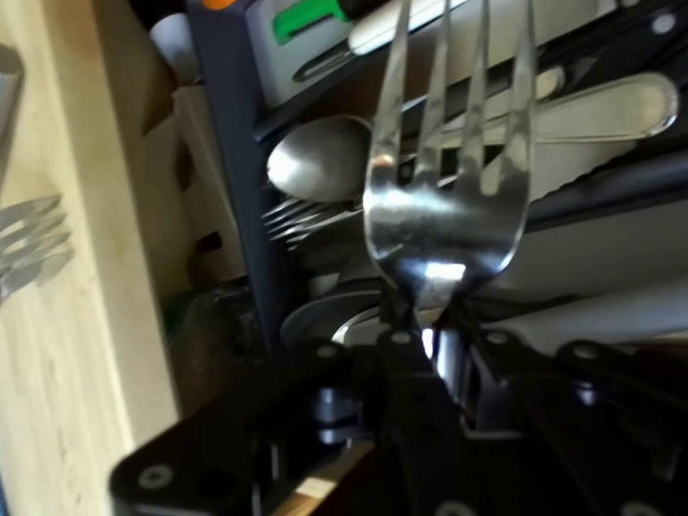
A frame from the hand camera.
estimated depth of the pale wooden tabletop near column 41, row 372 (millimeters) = 311
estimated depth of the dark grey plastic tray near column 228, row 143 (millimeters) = 379
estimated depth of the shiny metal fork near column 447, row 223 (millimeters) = 140
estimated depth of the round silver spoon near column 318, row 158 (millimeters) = 326
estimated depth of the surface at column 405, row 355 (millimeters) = 120
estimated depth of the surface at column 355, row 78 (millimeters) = 329
